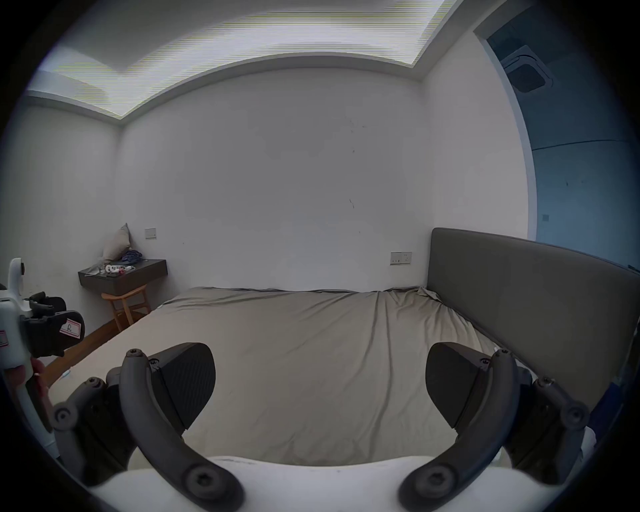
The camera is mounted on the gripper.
What's the range from the camera to the point at [299, 103]?
A. 14.7 feet B. 3.7 feet C. 5.8 feet D. 9.3 feet
Answer: B
please estimate depth for the point at [379, 127]
A. 2.1 feet B. 3.8 feet C. 0.6 feet D. 1.2 feet
Answer: B
Estimate how far the point at [379, 127] lies from the point at [435, 256] in the physical scene.
A. 1.6 feet B. 0.8 feet C. 3.5 feet D. 0.4 feet
Answer: C
What's the camera depth reading for the point at [297, 156]?
A. 4.0 feet B. 2.3 feet C. 6.9 feet D. 12.0 feet
Answer: A
camera to the point at [428, 232] distance pls
A. 1.0 feet B. 1.6 feet C. 4.3 feet D. 2.6 feet
Answer: C
does the point at [247, 141] sit further than 2.1 feet away from the lens
A. Yes B. No
Answer: A
